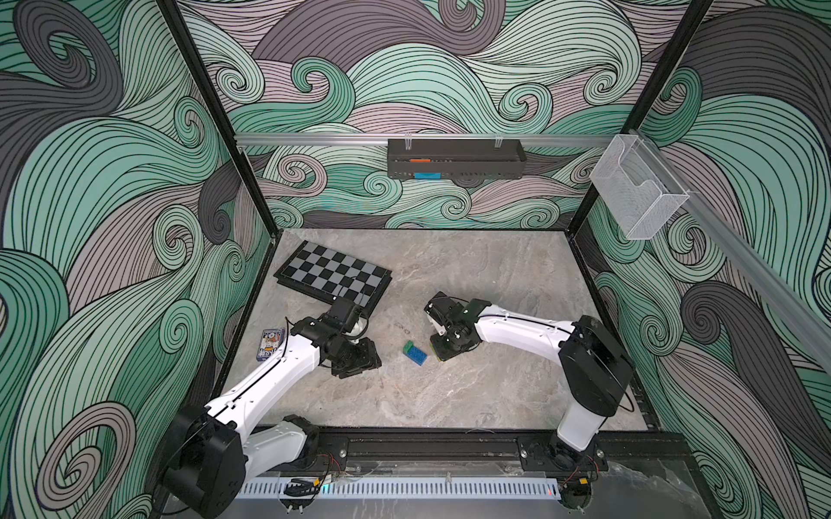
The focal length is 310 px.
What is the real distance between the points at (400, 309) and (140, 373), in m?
0.645
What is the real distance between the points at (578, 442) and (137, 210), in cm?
100.1
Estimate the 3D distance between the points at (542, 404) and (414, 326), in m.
0.404
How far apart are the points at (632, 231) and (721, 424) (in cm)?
45.9
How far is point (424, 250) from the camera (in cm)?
117.6
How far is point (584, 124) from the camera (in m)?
0.951
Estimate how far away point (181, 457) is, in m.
0.401
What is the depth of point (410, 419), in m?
0.805
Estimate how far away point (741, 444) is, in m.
0.645
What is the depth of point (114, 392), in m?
0.596
